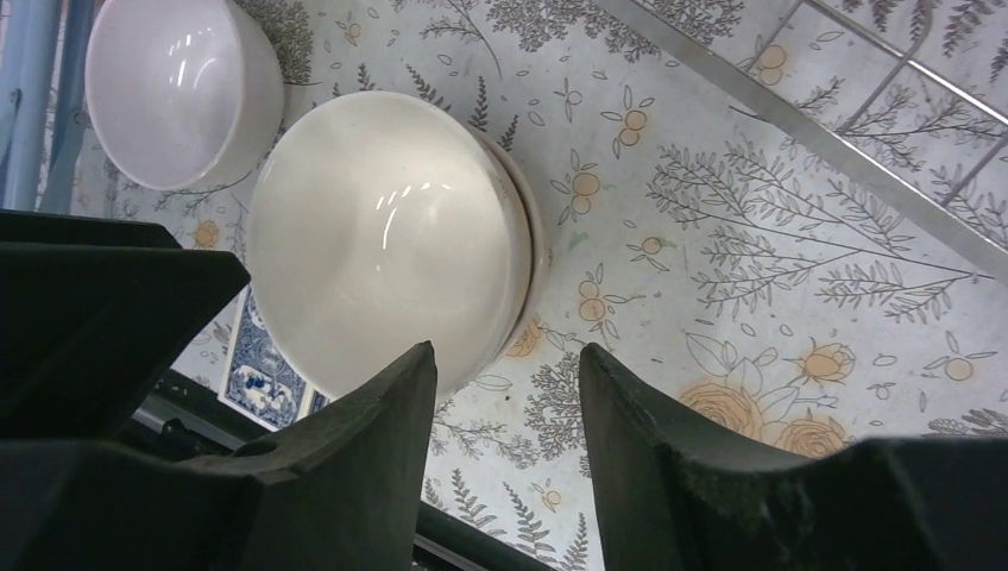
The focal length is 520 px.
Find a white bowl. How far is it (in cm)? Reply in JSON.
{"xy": [183, 80], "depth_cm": 30.2}
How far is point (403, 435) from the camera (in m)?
0.10
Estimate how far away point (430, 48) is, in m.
0.27
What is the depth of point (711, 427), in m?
0.09
